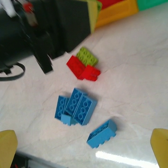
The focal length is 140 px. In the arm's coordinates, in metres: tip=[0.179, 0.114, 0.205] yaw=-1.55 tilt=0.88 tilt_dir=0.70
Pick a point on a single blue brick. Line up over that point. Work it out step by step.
Single blue brick: pixel (102, 133)
Going straight down, the gripper lands at: (149, 119)
Offset right in the picture: about -0.081 m
Offset up in the picture: about -0.027 m
Picture right, in the arm's axes = (cos(yaw), sin(yaw)) = (cos(-1.55), sin(-1.55)) = (0.021, -1.000)
Picture up, in the arm's axes = (-sin(yaw), cos(yaw)) = (1.000, 0.021)
Move = offset right * picture right + offset up * picture up = -0.081 * (0.021, -1.000) + (-0.027) * (1.000, 0.021) = (-0.029, 0.080) m
Target = tip + move = (0.179, 0.114) + (-0.029, 0.080) = (0.150, 0.194) m
Distance to move = sqrt((-0.029)^2 + 0.080^2) = 0.085 m
Lined up already (within 0.02 m)? 0.085 >= 0.02, so no
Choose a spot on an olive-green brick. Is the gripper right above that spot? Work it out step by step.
Olive-green brick: pixel (87, 56)
Going straight down, the gripper lands at: (149, 119)
Offset right in the picture: about -0.125 m
Offset up in the picture: about 0.150 m
Picture right, in the arm's axes = (cos(yaw), sin(yaw)) = (cos(-1.55), sin(-1.55)) = (0.021, -1.000)
Picture up, in the arm's axes = (-sin(yaw), cos(yaw)) = (1.000, 0.021)
Move = offset right * picture right + offset up * picture up = -0.125 * (0.021, -1.000) + 0.150 * (1.000, 0.021) = (0.147, 0.128) m
Target = tip + move = (0.179, 0.114) + (0.147, 0.128) = (0.326, 0.242) m
Distance to move = sqrt(0.147^2 + 0.128^2) = 0.195 m
Lined up (within 0.02 m)? 0.195 >= 0.02, so no
